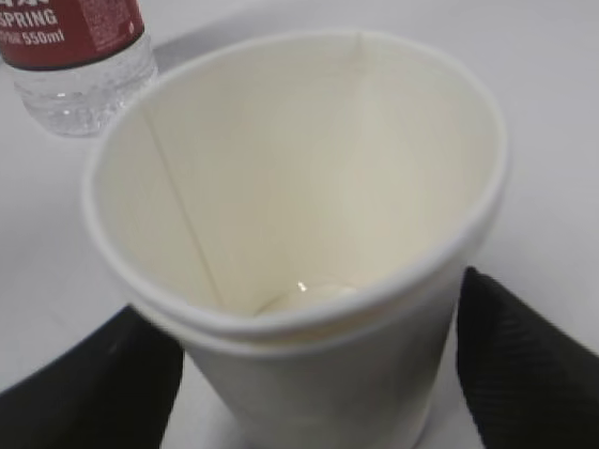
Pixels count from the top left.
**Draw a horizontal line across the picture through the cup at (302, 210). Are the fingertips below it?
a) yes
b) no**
a

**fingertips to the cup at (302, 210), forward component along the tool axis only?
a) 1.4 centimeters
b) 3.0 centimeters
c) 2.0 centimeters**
b

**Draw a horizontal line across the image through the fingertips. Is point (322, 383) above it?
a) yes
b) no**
b

